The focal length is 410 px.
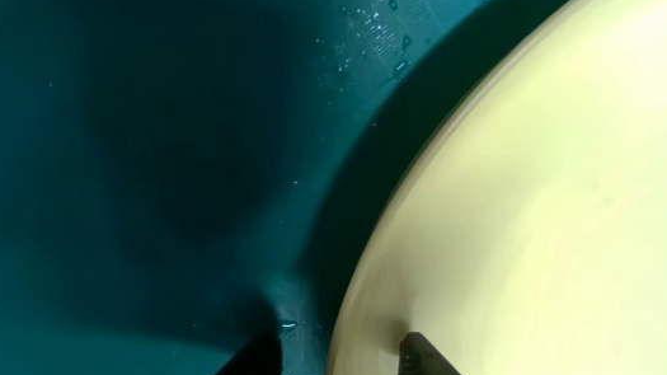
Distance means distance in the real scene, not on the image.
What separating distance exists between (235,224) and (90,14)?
0.043 metres

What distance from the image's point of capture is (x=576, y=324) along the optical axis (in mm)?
105

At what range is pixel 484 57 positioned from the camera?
81 mm

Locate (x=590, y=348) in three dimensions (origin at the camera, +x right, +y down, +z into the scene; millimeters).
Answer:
(70, 44, 108)

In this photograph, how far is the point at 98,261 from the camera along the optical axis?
0.082 meters

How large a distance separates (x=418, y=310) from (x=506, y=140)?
43 mm

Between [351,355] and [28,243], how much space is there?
0.070 m

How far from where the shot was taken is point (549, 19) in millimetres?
80

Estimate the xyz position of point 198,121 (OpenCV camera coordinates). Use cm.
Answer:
(-2.5, -1.2, 7.6)

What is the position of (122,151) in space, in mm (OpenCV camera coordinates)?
(-39, -6, 76)

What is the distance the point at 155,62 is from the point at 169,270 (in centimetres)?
4.1

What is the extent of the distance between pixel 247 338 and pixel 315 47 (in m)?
0.063

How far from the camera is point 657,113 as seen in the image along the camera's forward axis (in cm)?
9.1

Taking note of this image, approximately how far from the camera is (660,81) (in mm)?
89

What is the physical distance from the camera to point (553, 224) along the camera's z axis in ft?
0.313

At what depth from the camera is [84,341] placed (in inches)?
3.42

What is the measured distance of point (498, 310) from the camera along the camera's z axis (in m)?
0.099
